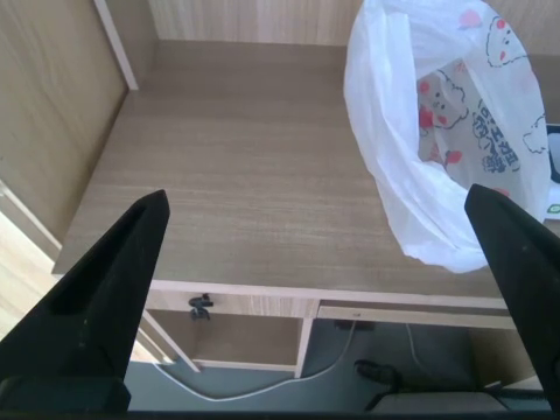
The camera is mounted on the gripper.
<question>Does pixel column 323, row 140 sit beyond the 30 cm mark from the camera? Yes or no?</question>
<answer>Yes.</answer>
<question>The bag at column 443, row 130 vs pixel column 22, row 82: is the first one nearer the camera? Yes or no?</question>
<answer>No.</answer>
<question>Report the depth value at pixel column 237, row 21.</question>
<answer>63.7 cm.</answer>
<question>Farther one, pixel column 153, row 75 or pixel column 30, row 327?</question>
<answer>Pixel column 153, row 75.</answer>
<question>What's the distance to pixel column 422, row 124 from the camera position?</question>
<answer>55.9 cm.</answer>
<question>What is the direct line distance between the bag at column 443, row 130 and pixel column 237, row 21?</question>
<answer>36.9 cm.</answer>
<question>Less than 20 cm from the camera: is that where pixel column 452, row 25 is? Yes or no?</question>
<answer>No.</answer>
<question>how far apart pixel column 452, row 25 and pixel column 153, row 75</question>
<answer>43.6 cm.</answer>
